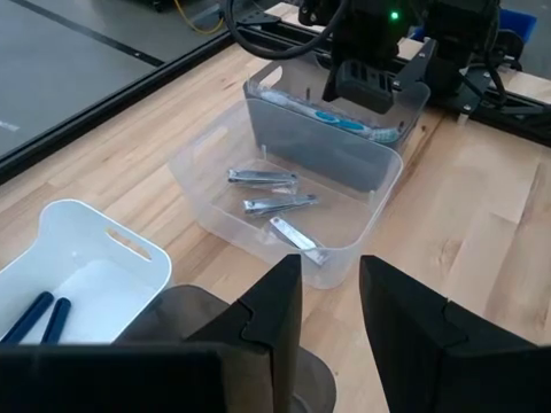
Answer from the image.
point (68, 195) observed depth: 0.44 meters.
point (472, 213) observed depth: 0.41 meters.
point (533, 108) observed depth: 0.50 meters.
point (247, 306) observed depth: 0.07 meters.
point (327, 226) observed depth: 0.40 meters.
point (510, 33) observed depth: 0.59 meters.
